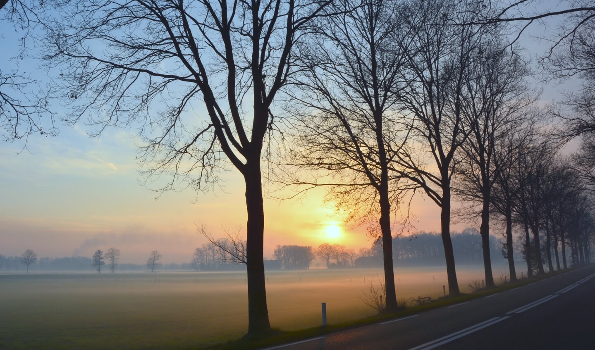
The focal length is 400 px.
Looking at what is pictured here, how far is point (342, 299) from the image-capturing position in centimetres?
5225

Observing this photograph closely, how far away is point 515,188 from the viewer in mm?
39719

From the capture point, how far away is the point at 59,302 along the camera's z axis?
2404 inches

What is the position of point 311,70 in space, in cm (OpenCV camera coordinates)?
(49, -376, 1440)

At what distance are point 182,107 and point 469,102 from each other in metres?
20.5

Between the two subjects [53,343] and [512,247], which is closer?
[53,343]

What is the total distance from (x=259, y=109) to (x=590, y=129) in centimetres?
1395

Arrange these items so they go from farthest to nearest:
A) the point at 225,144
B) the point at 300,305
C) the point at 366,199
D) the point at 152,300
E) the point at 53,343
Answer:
the point at 152,300 > the point at 300,305 > the point at 53,343 > the point at 366,199 > the point at 225,144

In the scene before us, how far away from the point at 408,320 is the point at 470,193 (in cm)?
2360

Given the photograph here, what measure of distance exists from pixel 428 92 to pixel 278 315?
25.9m

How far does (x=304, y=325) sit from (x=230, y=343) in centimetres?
1818

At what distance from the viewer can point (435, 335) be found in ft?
29.9

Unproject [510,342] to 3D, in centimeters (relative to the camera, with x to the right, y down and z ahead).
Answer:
(440, 347, 823)

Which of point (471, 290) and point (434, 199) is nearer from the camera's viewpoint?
point (434, 199)

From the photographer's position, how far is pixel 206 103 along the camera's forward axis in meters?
12.6

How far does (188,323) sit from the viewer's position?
121 feet

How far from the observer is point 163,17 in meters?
11.8

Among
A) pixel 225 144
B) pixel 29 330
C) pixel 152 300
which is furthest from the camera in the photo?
pixel 152 300

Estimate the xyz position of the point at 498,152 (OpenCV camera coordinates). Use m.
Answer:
(16.64, -1.85, 33.03)

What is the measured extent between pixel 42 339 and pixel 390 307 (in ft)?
86.9

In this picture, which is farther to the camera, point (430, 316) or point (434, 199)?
point (434, 199)

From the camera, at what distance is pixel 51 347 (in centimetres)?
2539

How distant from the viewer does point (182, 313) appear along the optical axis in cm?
4644
